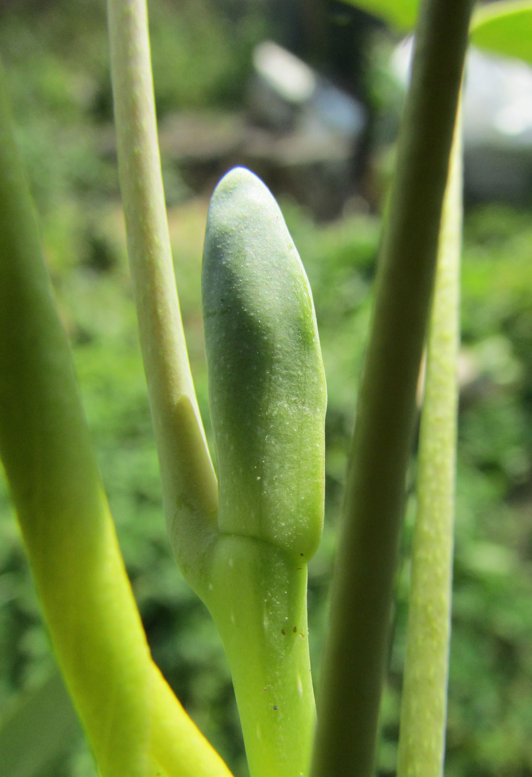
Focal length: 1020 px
- the green spathe at (x=264, y=370) camera depth: 114 mm
- distance camera to pixel (x=387, y=347): 112 mm
- pixel (x=183, y=452) camera range: 115 mm
- pixel (x=10, y=330) depth estimate: 113 mm
- sensor-to-pixel (x=58, y=374) distance: 114 mm
